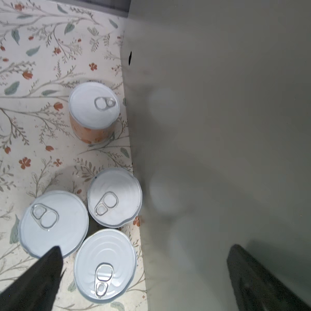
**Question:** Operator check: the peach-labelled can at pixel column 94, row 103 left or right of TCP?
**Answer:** left

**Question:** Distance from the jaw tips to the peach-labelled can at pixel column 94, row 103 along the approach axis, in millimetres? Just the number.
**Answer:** 211

